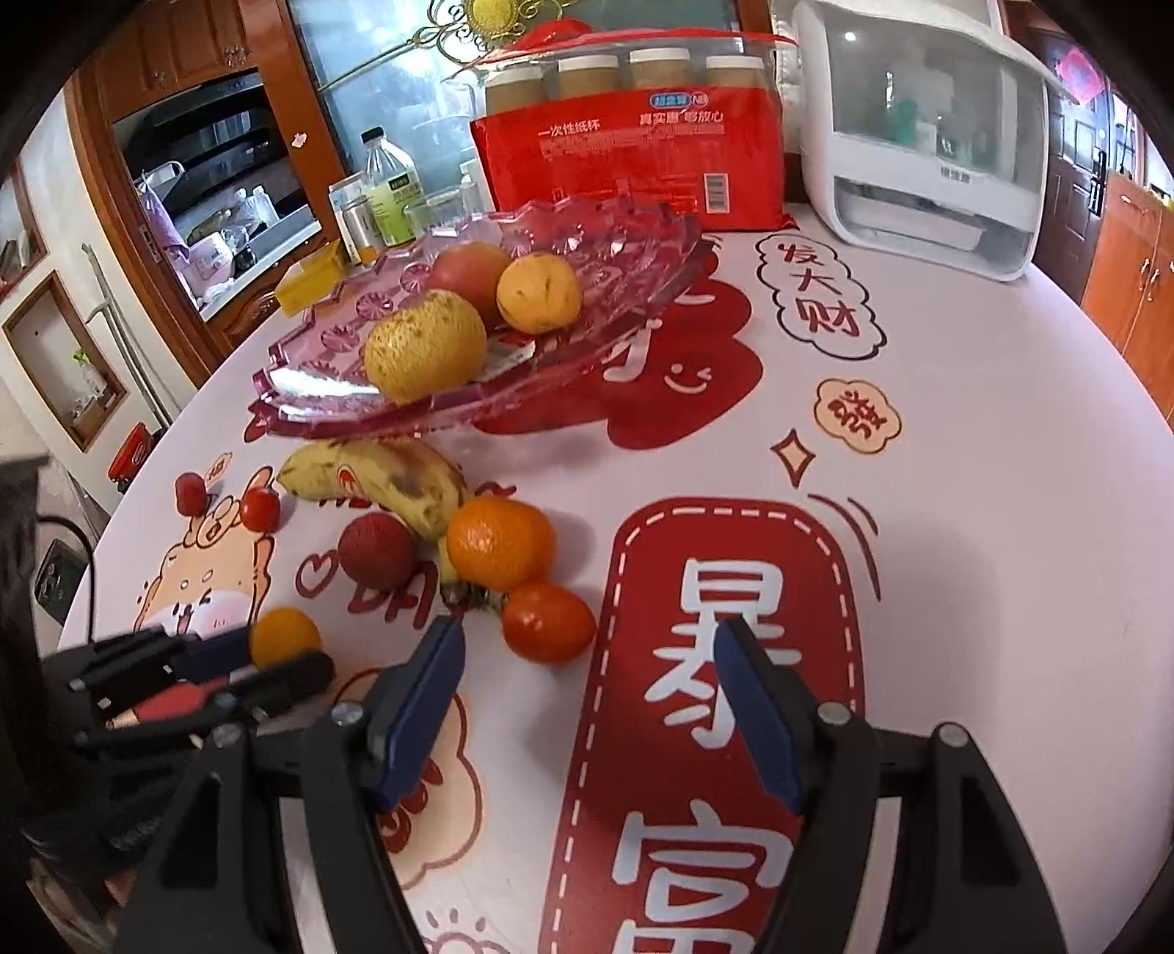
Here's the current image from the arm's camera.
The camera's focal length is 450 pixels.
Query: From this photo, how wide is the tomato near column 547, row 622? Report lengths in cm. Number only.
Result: 3.0
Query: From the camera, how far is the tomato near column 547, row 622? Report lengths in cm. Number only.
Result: 13.8
